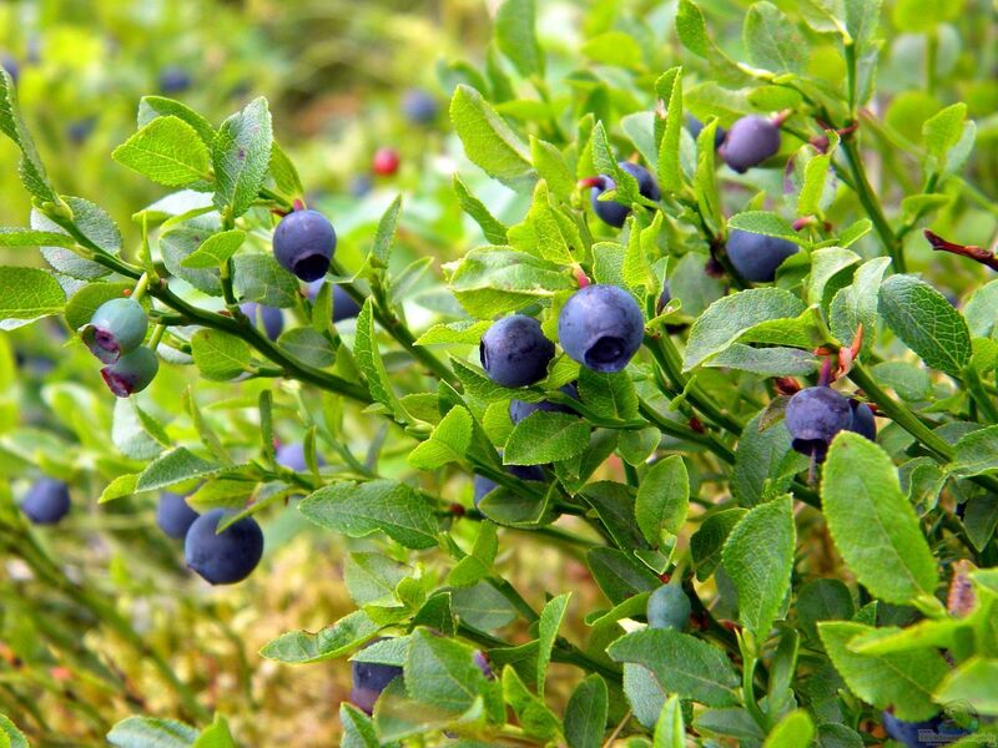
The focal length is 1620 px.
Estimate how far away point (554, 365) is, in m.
0.161
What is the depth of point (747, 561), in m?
0.153
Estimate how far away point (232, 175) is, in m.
0.168
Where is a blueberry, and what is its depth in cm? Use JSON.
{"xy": [601, 327], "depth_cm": 14.5}
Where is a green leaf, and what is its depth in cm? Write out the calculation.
Position in the image: (875, 521)
Edge pixels: (836, 436), (911, 601)
Span in pixels = sqrt((911 - 836)**2 + (601 - 436)**2) = 181 px
True span ~ 1.6 cm
Depth = focal length * true span / span in pixels = 1620 * 1.6 / 181 = 14.3 cm
